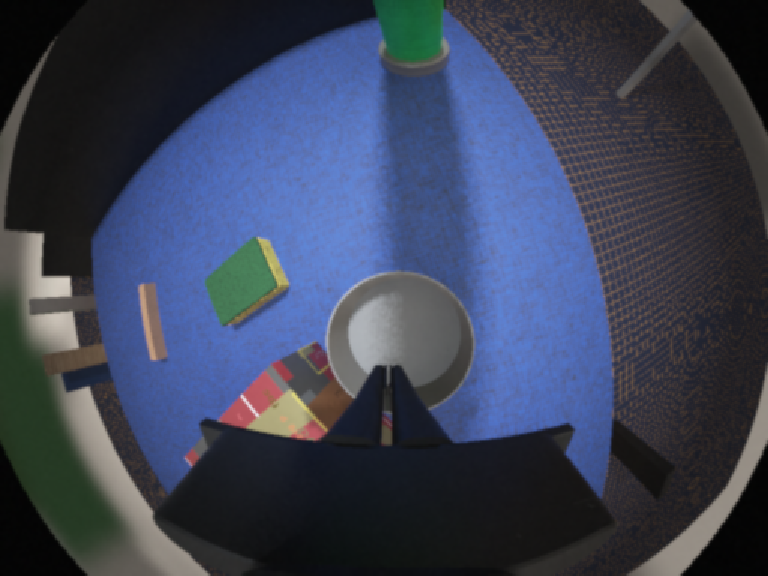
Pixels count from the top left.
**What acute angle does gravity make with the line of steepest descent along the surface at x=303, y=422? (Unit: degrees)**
90 deg

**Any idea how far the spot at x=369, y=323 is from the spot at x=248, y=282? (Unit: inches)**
5.3 inches

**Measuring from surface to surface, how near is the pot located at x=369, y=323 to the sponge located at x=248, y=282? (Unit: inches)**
2.9 inches

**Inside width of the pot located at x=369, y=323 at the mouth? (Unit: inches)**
4.6 inches

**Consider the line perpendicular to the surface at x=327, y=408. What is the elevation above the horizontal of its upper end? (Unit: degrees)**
0 deg

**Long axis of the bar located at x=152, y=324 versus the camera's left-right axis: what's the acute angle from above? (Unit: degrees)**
78 deg

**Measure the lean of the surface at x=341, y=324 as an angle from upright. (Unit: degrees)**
4 deg

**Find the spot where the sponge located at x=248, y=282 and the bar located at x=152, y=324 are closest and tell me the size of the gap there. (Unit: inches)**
6.9 inches

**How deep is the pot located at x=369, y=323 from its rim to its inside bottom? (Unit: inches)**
1.9 inches

